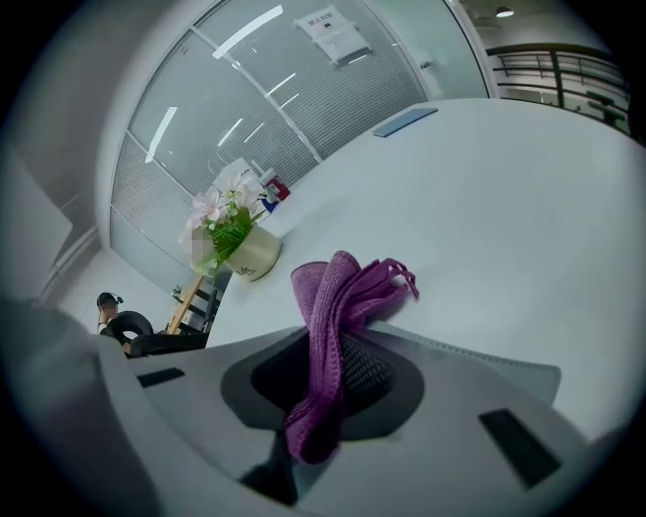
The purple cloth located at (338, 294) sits 10 centimetres from the camera.
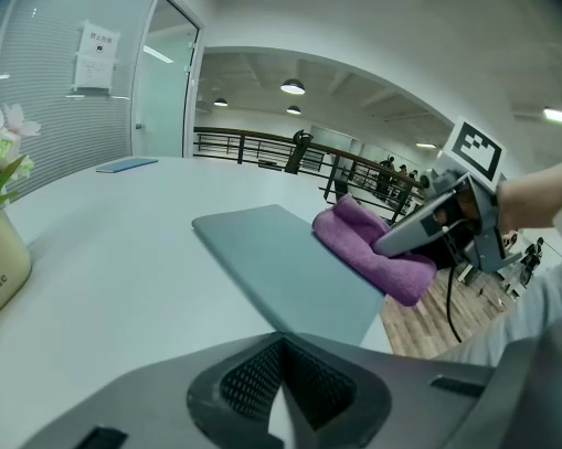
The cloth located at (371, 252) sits 17 centimetres from the camera.
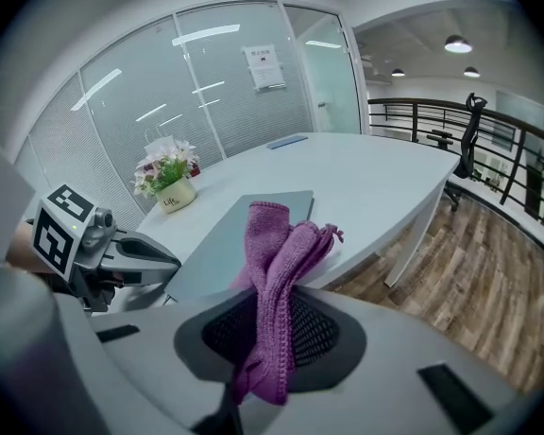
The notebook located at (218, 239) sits 20 centimetres from the camera.
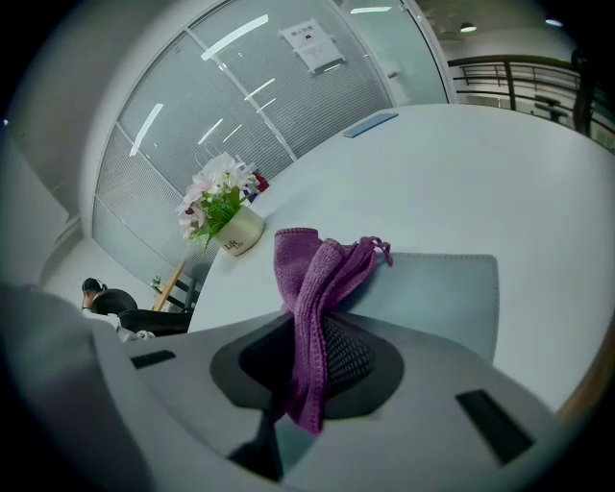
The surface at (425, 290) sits 9 centimetres from the camera.
